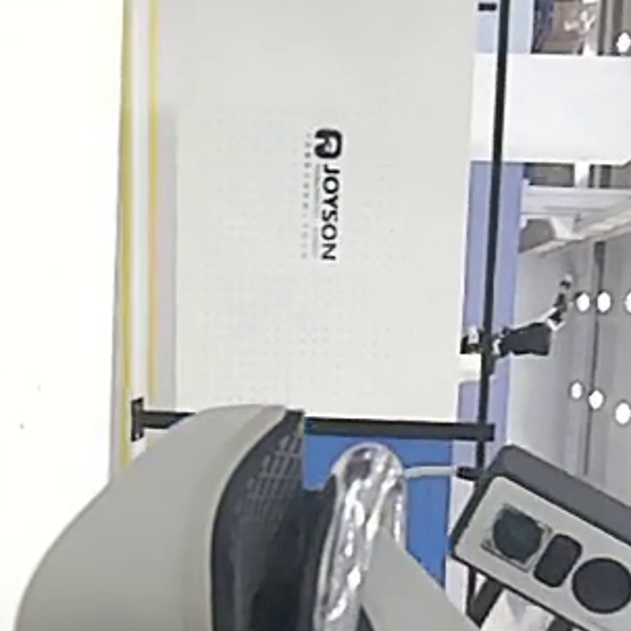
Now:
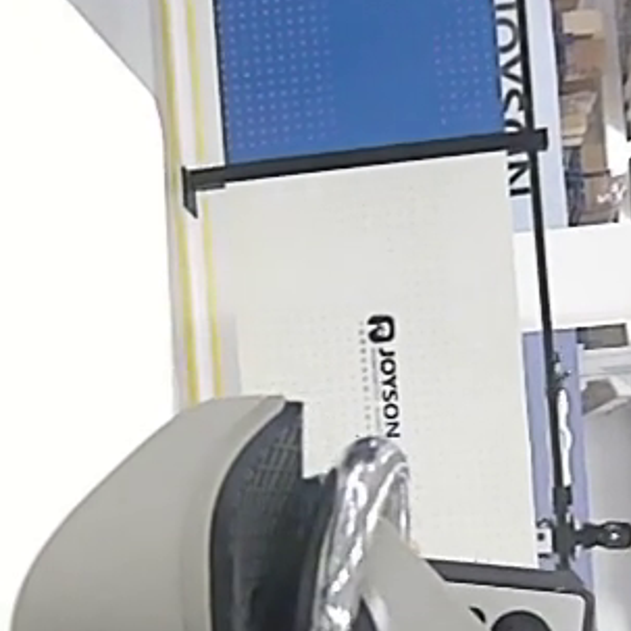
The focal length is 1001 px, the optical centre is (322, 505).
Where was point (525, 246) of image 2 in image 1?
[486, 69]
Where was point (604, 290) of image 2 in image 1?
[558, 126]
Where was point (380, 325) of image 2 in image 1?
[327, 140]
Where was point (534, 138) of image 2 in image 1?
out of view
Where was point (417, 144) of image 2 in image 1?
out of view
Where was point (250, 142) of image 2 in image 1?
out of view
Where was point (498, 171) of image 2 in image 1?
out of view
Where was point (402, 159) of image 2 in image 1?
out of view
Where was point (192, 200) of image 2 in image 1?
out of view
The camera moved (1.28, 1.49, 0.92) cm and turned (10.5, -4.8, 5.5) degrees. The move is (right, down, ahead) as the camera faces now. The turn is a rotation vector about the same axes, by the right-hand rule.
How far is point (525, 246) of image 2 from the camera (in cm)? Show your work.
In image 1: (486, 69)
Lens distortion: small
Corrected for the turn = (486, 69) rotated by (-10.5, 4.8, -5.5) degrees = (528, 252)
Disparity in y = 252 - 246 = 6 px, too small to triangulate
Depth by eye ≈ 315.0 cm
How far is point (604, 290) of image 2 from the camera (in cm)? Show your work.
In image 1: (558, 126)
Lens distortion: small
Corrected for the turn = (558, 126) rotated by (-10.5, 4.8, -5.5) degrees = (606, 295)
Disparity in y = 295 - 290 = 5 px, too small to triangulate
Depth by eye ≈ 555.6 cm
